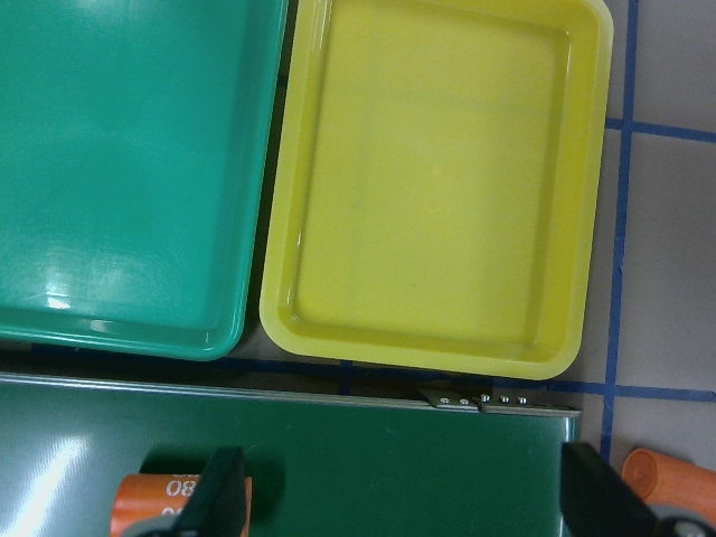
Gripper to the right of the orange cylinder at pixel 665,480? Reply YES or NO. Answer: NO
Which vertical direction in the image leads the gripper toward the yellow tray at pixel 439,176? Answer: up
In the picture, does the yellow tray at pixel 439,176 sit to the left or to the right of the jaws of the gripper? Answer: right
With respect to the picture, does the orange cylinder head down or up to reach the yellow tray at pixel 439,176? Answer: up
